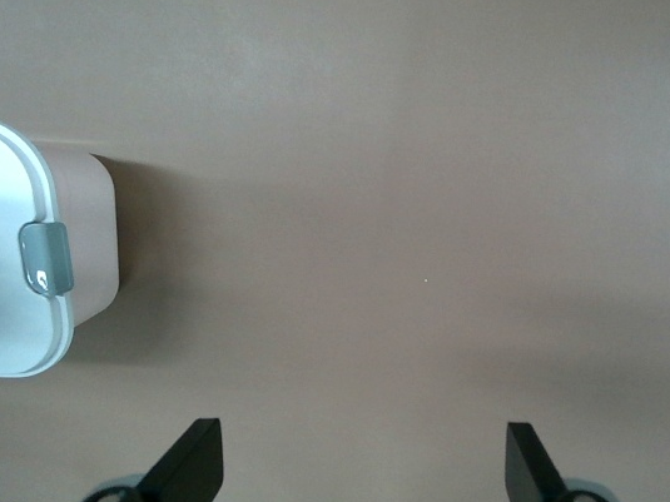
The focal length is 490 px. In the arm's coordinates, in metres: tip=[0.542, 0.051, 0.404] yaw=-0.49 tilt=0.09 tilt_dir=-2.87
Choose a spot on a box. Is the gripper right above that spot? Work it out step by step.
Box: at (60, 257)
Going straight down, the gripper lands at: (411, 248)
Error right in the image ≈ -0.319 m
Error up in the image ≈ 0.014 m
Image right, in the arm's axes = (cos(yaw), sin(yaw)) = (cos(-0.49), sin(-0.49)) = (0.882, -0.471)
Image up, in the arm's axes = (-sin(yaw), cos(yaw)) = (0.471, 0.882)
Move = error right × image right + error up × image up = -0.319 × (0.882, -0.471) + 0.014 × (0.471, 0.882) = (-0.275, 0.163) m
Target = tip + move = (0.542, 0.051) + (-0.275, 0.163) = (0.267, 0.214) m
Distance to move = √((-0.275)² + 0.163²) = 0.320 m
Lined up (within 0.02 m)? 0.320 ≥ 0.02, so no
